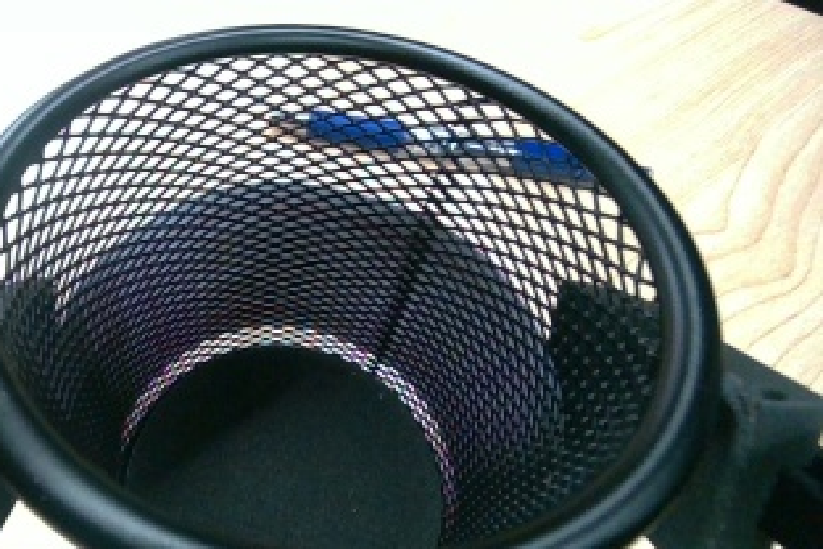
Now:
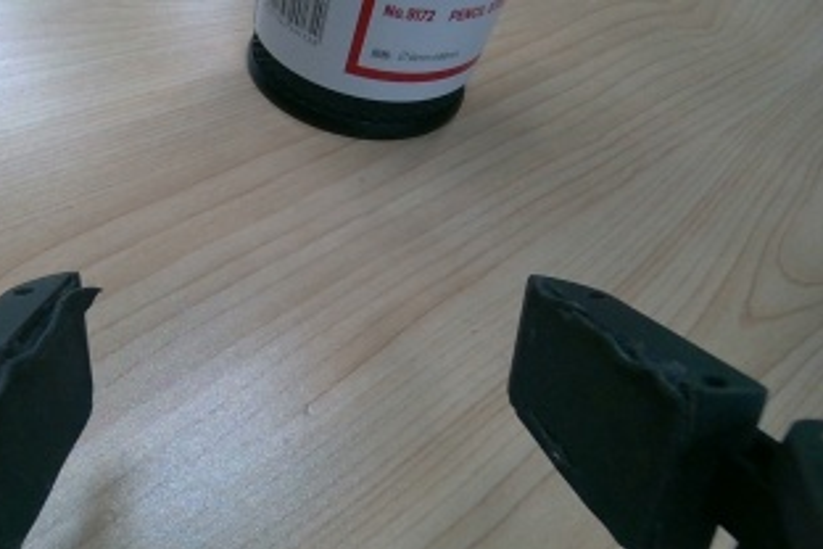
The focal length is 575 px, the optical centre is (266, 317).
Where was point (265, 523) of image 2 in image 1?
out of view
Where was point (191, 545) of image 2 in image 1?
out of view
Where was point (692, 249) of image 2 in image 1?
out of view
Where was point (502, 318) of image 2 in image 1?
out of view
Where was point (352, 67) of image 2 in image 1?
out of view
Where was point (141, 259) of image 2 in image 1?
out of view
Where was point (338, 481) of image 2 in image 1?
out of view
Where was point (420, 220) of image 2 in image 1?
out of view
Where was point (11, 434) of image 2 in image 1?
on the gripper
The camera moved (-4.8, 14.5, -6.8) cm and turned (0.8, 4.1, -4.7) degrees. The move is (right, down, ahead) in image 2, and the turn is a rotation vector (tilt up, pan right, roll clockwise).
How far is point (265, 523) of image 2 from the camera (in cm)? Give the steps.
Match in image 1: out of view, so can't triangulate
Depth: about 12.1 cm
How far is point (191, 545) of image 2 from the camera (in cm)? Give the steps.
Match in image 1: out of view, so can't triangulate
Depth: about 11.7 cm
